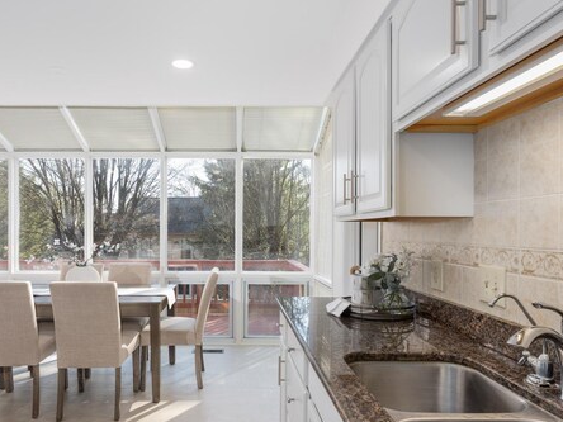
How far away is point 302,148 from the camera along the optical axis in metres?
4.71

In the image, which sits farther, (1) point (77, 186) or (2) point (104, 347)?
(1) point (77, 186)

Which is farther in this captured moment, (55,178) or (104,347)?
(55,178)

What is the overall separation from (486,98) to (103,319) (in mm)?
2435

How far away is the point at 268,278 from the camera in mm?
4598

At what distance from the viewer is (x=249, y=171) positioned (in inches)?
184

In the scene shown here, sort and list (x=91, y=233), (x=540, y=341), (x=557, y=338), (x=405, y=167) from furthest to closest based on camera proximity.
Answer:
(x=91, y=233), (x=405, y=167), (x=540, y=341), (x=557, y=338)

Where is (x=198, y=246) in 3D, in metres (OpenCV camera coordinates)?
(-0.95, 0.40, 4.60)

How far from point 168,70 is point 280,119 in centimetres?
167

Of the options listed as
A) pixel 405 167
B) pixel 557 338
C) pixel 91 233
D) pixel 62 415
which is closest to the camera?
pixel 557 338

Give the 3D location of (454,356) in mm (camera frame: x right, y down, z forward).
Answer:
(547, 469, 1370)

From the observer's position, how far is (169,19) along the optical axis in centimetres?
229

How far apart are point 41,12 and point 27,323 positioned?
1.93 m

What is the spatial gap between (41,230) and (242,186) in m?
2.35

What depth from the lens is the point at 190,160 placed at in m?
4.64

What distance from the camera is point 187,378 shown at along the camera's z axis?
3.41 meters

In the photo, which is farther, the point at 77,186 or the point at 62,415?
the point at 77,186

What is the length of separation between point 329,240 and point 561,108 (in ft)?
9.74

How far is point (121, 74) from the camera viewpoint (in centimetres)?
294

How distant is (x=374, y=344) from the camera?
1504 mm

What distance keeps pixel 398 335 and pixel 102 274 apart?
309 cm

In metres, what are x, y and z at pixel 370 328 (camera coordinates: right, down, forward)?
(0.37, 0.50, 1.76)

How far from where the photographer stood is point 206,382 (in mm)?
3347
